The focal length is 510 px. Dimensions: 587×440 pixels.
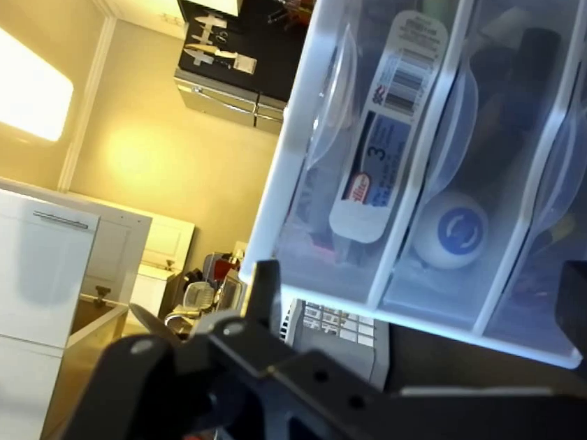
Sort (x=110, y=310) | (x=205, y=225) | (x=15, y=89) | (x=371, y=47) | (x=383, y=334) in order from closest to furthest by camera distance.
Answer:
(x=371, y=47) → (x=383, y=334) → (x=110, y=310) → (x=15, y=89) → (x=205, y=225)

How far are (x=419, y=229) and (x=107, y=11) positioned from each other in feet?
13.764

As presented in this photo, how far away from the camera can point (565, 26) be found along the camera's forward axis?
22.6 centimetres

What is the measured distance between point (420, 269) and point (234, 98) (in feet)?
11.268

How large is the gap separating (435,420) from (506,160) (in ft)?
0.573

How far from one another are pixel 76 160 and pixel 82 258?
2.520m

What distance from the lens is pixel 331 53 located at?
0.219 metres

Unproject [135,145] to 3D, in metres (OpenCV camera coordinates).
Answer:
(-1.162, -0.548, 3.892)

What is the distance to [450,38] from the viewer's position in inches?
8.66

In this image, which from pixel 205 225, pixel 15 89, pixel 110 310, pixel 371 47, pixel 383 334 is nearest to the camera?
pixel 371 47

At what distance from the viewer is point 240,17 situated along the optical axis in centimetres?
347.1

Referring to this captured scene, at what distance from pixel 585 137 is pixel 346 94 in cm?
10.9

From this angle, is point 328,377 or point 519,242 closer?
point 328,377

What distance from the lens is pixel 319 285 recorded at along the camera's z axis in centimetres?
24.0

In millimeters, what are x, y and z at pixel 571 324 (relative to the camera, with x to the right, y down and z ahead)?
(82, 31, 145)

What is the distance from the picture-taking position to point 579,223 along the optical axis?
22.9 cm

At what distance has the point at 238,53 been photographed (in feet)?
11.413

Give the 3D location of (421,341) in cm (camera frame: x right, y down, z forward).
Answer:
(11.9, 11.3, 46.6)

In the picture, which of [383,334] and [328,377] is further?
[383,334]

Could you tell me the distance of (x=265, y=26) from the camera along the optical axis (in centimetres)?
346.6

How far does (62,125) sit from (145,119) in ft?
1.840

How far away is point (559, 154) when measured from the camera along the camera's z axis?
0.221 meters

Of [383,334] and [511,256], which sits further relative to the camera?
[383,334]
